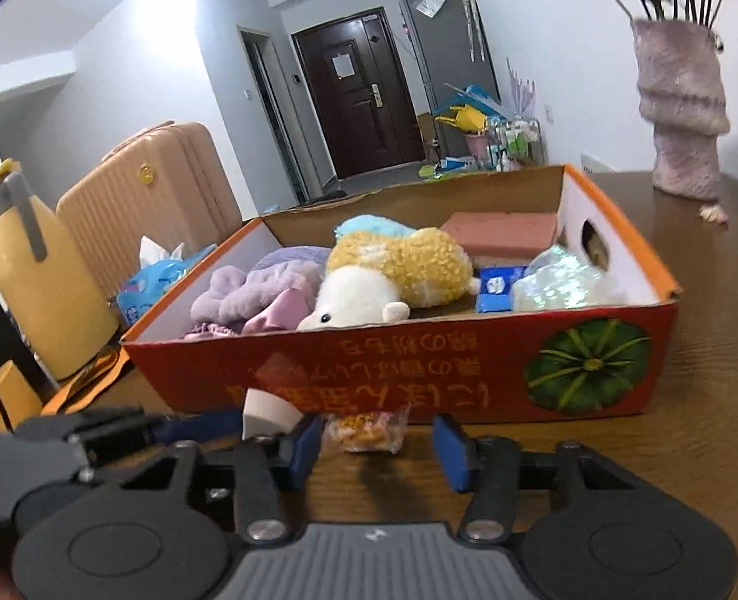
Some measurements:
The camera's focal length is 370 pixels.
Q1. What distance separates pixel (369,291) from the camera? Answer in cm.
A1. Roughly 22.4 cm.

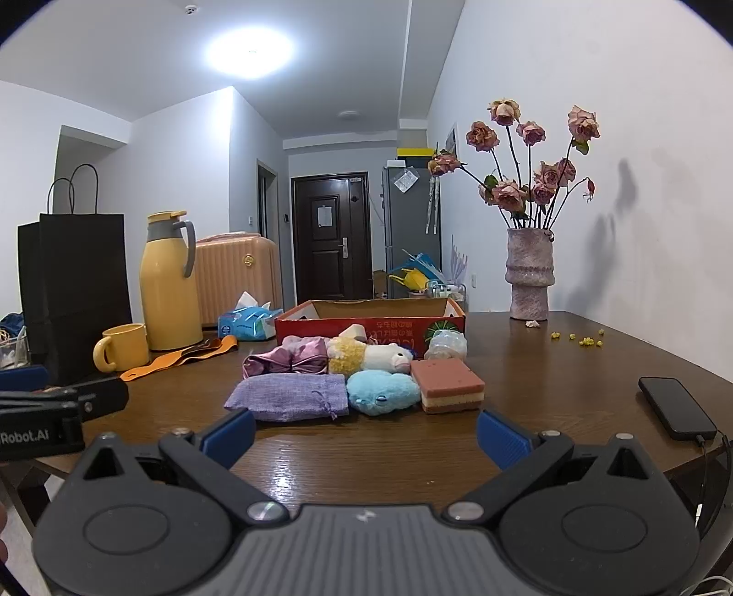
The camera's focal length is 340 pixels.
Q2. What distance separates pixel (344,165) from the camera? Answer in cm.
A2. Roughly 476.1 cm.

